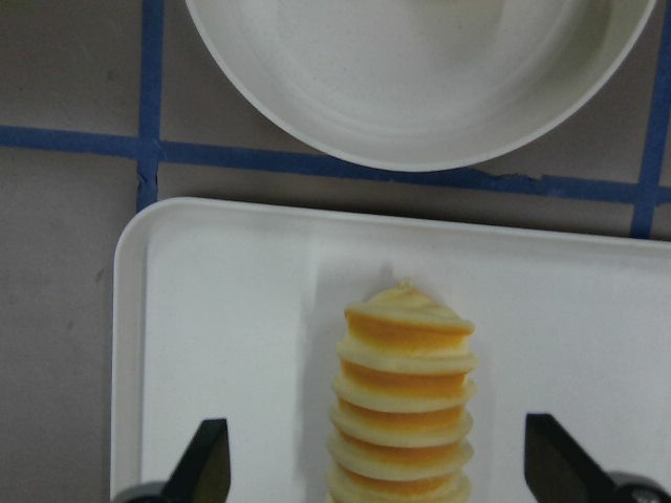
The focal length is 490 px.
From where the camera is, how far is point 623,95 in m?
0.226

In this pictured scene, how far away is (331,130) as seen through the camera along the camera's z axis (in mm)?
217

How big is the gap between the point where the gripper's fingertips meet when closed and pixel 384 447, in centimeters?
5.5

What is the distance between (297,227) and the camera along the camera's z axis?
23.6 cm

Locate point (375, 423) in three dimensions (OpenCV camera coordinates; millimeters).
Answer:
(16, 73, 207)

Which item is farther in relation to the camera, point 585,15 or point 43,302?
point 43,302

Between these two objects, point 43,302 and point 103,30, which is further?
point 43,302

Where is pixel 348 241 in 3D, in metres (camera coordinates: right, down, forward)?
(0.005, -0.005, 0.238)

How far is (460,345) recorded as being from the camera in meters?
0.215

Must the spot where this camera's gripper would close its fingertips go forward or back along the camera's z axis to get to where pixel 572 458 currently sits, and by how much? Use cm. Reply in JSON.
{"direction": "back", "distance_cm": 4.2}

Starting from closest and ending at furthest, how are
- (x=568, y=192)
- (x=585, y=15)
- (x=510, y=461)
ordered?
1. (x=585, y=15)
2. (x=568, y=192)
3. (x=510, y=461)

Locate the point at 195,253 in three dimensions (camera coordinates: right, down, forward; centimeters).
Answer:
(-7.0, 0.1, 23.9)

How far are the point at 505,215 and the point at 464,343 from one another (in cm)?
6.6

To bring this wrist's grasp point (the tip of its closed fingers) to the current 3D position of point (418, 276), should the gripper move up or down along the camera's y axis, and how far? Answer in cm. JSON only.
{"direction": "up", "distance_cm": 4.5}

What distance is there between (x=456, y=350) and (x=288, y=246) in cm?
9.2

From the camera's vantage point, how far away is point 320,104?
22.2 cm

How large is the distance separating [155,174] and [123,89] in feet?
0.136

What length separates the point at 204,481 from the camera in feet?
0.395

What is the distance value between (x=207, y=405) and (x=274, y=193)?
0.377 feet

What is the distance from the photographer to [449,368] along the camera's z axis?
207 mm

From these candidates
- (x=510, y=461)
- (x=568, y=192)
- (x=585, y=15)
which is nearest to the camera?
(x=585, y=15)

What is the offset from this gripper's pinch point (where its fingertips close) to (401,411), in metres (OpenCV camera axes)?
(0.015, 0.009, 0.043)

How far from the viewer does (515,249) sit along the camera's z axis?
0.237 meters

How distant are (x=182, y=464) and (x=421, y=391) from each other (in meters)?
0.113

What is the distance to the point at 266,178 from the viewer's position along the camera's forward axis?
0.234 metres

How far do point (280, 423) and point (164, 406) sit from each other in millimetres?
61

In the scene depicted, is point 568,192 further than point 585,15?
Yes
